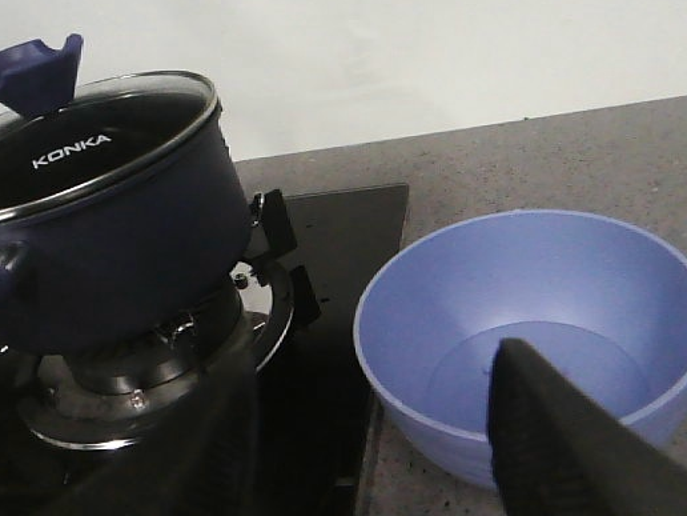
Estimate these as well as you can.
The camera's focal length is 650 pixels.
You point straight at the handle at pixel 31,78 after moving 17.6 cm left and 1.7 cm up.
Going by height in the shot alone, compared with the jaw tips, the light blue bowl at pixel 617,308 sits higher.
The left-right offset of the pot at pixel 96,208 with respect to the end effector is 12.5 cm left.
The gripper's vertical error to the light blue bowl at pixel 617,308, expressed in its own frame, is 8.9 cm down.
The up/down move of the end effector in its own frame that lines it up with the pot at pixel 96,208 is 3.2 cm down.
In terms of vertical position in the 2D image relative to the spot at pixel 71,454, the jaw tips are further up.
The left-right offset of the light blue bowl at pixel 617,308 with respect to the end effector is 12.4 cm right.
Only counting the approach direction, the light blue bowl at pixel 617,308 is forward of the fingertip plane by 19.2 cm.
